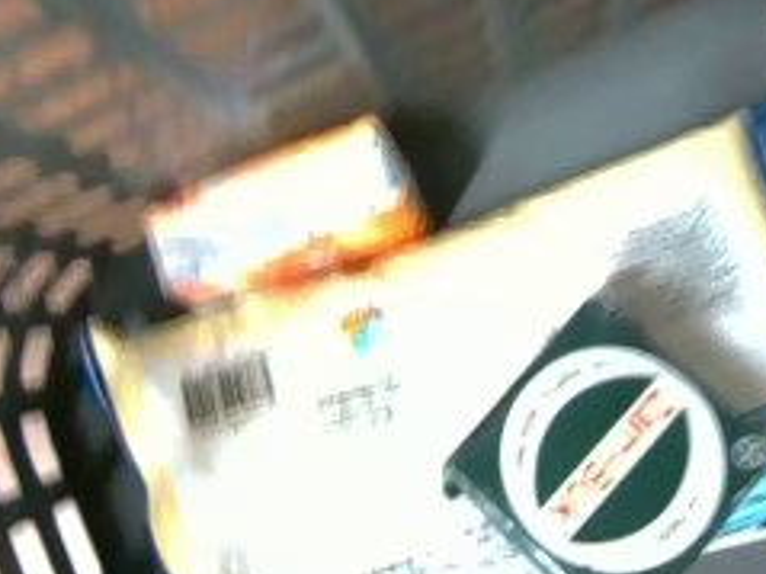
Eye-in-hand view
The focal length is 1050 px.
Of two statements, 'the barcode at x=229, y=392 is left of the centre' and 'the barcode is right of the centre', which is true, the second or the first?
=> the first
If this image were displayed mirrored, would the barcode show up on the left or right half?
=> right
If you spun the picture half a turn, which of the barcode or the orange-red package would sit lower in the frame?
=> the orange-red package
